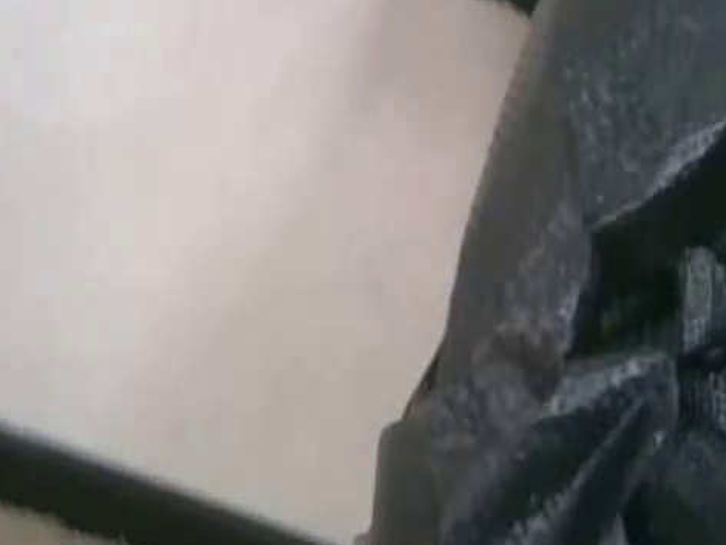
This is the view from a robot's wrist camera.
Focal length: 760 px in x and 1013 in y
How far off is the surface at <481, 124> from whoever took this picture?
42.3 cm

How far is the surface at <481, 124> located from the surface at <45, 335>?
30.6 cm

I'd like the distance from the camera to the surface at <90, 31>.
41.3 cm

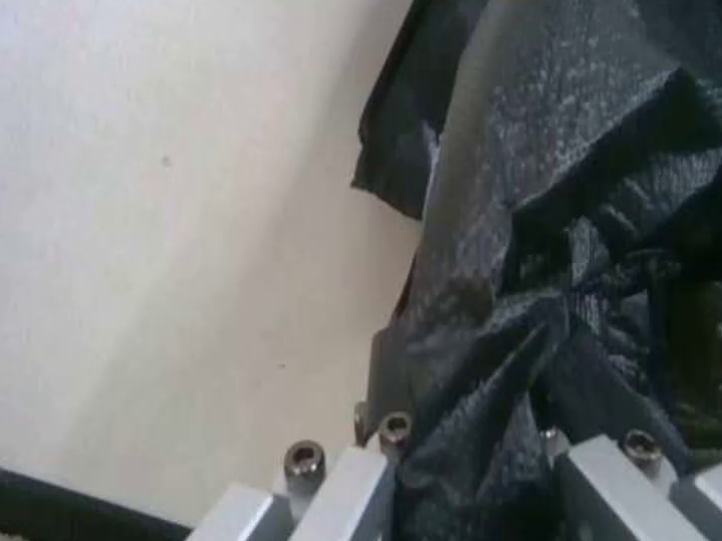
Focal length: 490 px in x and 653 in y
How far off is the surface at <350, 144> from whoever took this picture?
37.4 cm

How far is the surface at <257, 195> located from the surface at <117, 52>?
11.5 cm

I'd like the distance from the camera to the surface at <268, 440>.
49.8 cm

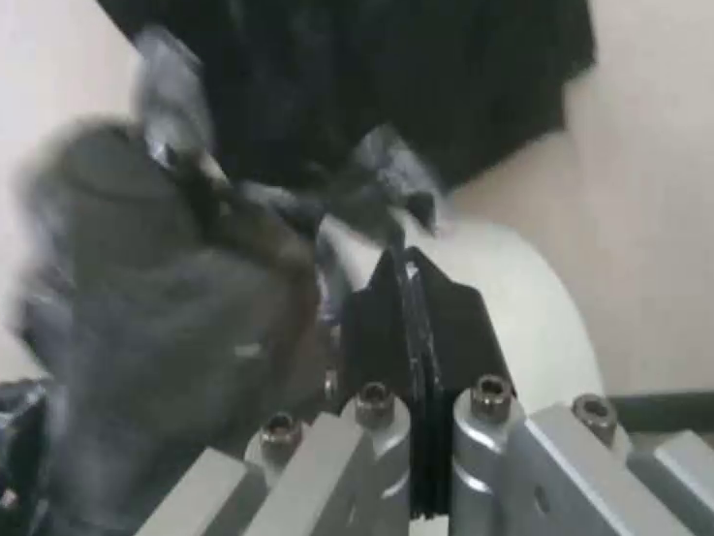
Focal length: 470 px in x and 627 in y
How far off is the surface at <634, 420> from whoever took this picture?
60.3 cm

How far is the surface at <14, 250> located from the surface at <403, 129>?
74.7 cm

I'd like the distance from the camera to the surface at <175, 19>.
36.6 cm

